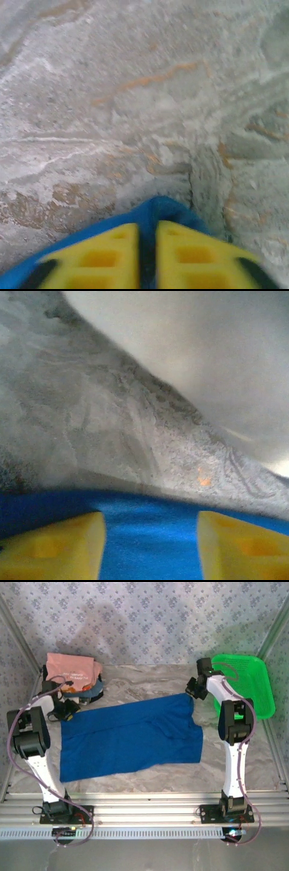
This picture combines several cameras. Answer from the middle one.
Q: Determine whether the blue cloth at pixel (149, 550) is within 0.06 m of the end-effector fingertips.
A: Yes.
